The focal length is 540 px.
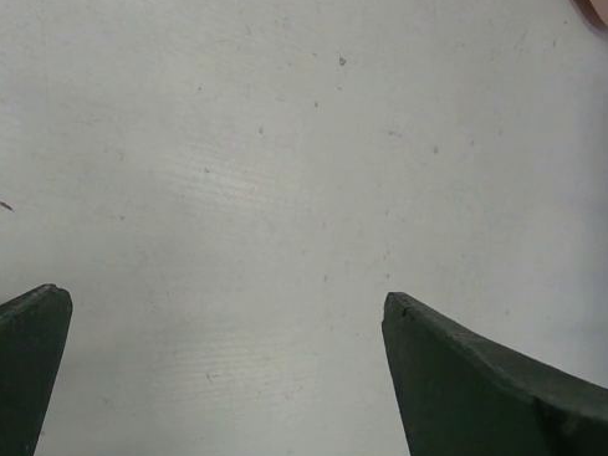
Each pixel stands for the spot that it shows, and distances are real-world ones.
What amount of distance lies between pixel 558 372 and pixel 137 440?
0.561 feet

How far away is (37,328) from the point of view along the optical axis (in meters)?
0.122

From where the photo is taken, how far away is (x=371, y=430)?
310mm

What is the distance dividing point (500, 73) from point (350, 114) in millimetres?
166

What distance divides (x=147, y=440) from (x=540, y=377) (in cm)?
17.1

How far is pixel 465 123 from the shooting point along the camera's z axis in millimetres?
373

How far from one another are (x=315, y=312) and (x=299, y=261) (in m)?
0.029

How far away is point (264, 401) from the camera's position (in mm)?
255

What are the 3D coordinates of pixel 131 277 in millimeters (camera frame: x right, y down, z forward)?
(-69, 20, 208)

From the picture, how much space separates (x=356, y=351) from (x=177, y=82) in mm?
171

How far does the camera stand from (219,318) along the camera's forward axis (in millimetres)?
238

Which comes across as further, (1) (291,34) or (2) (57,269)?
(1) (291,34)

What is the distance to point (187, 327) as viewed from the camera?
8.89 inches

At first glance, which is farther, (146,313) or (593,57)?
(593,57)

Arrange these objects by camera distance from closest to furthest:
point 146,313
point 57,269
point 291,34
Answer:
1. point 57,269
2. point 146,313
3. point 291,34

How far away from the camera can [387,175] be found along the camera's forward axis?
0.318m

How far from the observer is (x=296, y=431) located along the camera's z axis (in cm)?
27.0

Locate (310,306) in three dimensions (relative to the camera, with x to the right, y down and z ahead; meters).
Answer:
(0.002, 0.040, 0.276)

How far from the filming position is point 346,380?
0.295m

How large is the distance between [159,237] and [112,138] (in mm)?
44

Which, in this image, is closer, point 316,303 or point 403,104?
point 316,303

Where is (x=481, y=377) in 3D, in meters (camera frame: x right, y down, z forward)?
(0.029, 0.024, 0.091)

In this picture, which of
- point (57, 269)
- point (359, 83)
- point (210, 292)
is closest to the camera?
point (57, 269)
